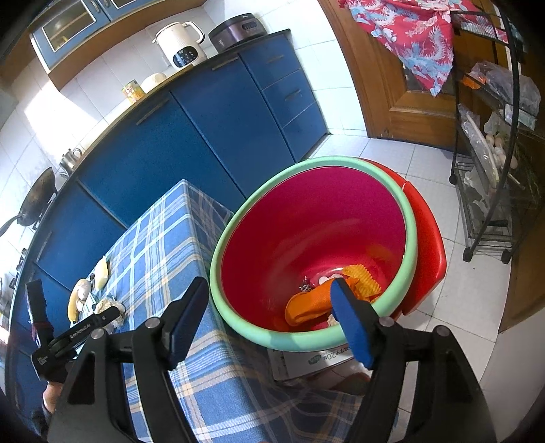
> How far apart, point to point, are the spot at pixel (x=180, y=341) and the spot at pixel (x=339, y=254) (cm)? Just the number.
38.4
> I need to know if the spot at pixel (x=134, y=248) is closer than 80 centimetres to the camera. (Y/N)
Y
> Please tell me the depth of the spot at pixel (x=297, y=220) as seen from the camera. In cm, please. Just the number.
35.5
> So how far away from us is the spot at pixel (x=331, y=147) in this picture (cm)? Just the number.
121.9
